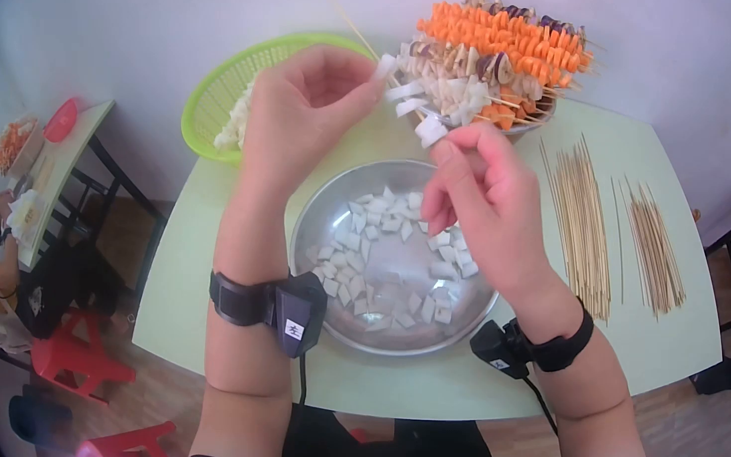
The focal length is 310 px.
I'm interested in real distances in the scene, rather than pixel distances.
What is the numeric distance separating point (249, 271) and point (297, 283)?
3.5 centimetres

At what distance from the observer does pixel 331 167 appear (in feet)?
1.43

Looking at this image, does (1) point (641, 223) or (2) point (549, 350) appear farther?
(1) point (641, 223)

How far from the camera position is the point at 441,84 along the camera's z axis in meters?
0.34

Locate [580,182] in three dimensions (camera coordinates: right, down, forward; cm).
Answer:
(35.1, -7.4, 41.0)

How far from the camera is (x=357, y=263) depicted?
373 millimetres

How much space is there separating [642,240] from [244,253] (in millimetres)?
558

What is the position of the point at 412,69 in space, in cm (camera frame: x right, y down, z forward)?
(6.1, -22.3, 38.5)

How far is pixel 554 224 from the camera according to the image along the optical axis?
38.8 cm

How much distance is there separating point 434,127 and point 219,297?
0.20m

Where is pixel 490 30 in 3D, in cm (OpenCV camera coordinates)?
(14.8, -24.8, 30.1)

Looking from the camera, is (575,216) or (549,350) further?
(575,216)

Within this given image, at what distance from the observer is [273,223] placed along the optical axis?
19.7 centimetres

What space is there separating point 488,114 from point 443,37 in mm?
126

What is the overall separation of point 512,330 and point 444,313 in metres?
0.10

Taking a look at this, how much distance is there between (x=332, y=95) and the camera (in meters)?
0.22

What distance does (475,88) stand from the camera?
0.29 meters

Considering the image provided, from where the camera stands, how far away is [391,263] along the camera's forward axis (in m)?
0.37

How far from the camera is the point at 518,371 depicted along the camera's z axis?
245mm

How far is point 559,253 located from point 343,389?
0.34 m
